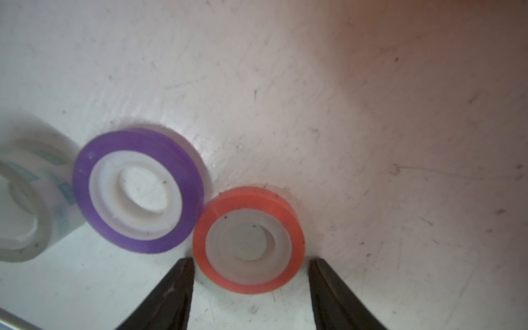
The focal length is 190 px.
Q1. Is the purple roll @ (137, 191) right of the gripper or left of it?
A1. Left

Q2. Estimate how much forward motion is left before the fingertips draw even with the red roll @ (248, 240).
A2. 0.2 inches

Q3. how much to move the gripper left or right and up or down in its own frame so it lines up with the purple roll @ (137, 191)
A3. Left: 2.3 inches / up: 1.5 inches

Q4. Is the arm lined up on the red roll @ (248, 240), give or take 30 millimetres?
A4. Yep

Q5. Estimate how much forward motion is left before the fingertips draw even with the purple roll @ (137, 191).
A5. 0.4 inches

